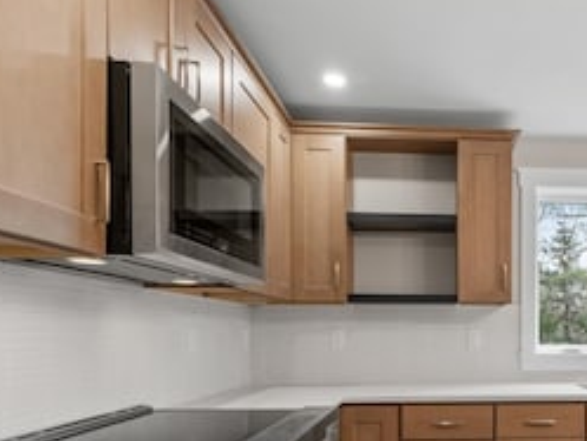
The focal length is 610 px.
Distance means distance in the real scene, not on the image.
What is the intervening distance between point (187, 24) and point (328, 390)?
6.08ft

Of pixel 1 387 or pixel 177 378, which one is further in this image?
pixel 177 378

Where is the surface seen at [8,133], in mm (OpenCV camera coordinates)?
(-441, -127, 1236)

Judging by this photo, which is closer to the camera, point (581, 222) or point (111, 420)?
point (111, 420)

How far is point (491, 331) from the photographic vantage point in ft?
11.0

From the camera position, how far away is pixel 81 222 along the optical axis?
55.6 inches

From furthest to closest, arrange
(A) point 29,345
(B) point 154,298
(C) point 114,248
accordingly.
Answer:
(B) point 154,298, (A) point 29,345, (C) point 114,248

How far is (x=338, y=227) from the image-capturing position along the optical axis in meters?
3.25

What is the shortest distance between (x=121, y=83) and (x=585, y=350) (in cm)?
283

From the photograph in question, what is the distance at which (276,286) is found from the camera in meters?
2.85

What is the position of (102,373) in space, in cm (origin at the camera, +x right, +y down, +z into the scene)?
(-57, 50, 213)

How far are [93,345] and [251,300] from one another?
112 cm

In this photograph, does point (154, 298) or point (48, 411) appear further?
point (154, 298)

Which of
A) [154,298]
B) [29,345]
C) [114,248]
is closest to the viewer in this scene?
[114,248]

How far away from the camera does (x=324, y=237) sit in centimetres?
325

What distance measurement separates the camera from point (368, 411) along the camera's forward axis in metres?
2.76

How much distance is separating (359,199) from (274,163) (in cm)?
73

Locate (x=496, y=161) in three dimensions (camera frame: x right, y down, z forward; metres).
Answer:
(1.06, -0.32, 3.13)

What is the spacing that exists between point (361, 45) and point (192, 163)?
4.06ft

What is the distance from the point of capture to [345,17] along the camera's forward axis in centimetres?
248

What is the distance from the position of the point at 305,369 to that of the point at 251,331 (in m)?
0.36

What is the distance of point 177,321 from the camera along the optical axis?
270cm

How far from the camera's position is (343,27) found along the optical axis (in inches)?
101
